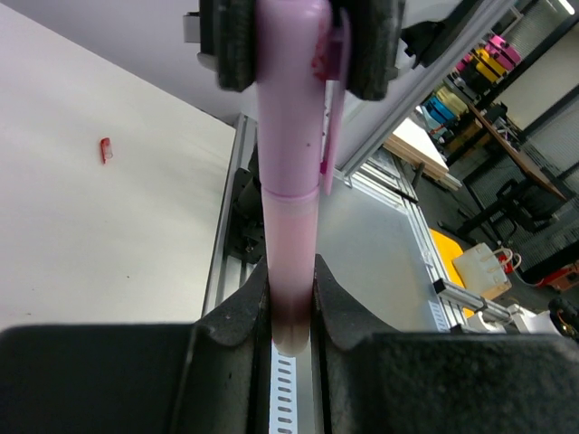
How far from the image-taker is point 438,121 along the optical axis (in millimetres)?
4416

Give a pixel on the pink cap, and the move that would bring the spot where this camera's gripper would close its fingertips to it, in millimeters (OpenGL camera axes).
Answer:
[289, 99], offset (1, 41, 81)

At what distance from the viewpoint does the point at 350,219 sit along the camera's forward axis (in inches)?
30.49

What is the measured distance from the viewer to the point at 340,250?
67.6 cm

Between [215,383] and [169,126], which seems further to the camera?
[169,126]

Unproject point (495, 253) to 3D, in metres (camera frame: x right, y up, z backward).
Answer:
(1.089, -0.191, -1.909)

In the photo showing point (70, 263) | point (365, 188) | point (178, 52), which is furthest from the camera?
point (365, 188)

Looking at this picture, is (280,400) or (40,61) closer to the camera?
(280,400)

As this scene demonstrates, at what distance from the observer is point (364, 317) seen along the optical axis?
0.084 m

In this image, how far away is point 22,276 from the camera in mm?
337

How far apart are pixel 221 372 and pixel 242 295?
5.3 cm

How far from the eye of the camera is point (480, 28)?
0.662 m

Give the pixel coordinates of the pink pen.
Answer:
(289,250)

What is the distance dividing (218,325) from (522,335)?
62 mm

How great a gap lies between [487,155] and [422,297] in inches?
163.23

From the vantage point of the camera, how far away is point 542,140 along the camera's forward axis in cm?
419.4

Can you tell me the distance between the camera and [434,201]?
3.760 metres

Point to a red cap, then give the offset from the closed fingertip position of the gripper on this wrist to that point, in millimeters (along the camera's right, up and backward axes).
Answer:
(105,149), offset (-265, 116, -345)

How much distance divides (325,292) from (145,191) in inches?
17.75

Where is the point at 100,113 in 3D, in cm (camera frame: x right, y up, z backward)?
(-29.7, 16.1, -53.9)
